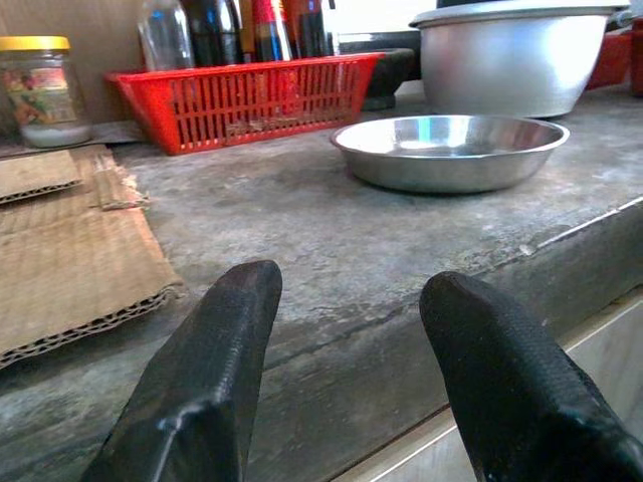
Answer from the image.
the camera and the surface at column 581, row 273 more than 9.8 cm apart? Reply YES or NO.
YES
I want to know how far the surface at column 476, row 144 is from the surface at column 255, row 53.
about 28.2 cm
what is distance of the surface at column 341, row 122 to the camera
about 53.2 cm
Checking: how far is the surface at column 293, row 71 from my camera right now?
about 46.0 cm
